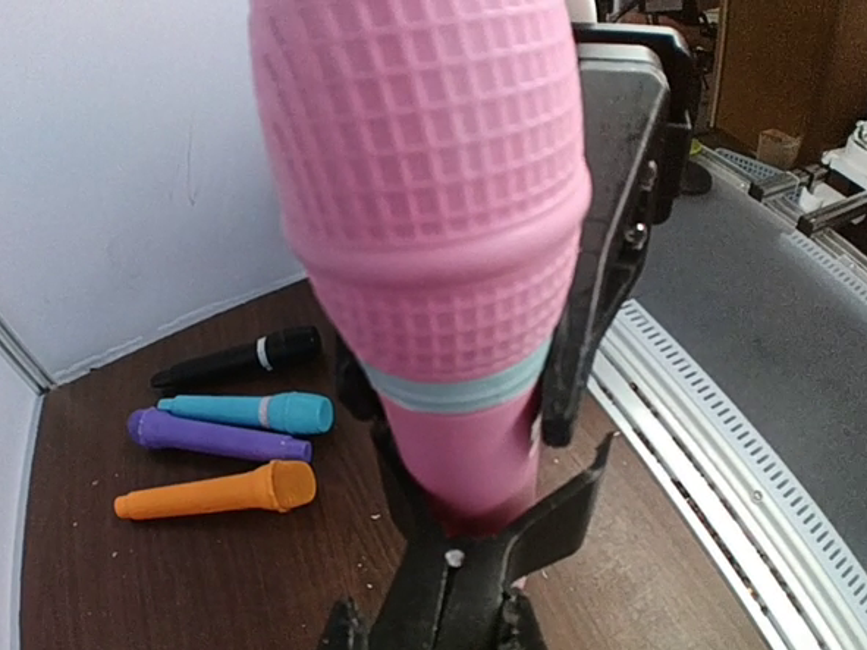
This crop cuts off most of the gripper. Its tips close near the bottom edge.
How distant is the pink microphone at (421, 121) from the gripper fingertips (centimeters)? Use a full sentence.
The gap between the jaw tips and the pink microphone at (421, 121) is about 9.1 cm.
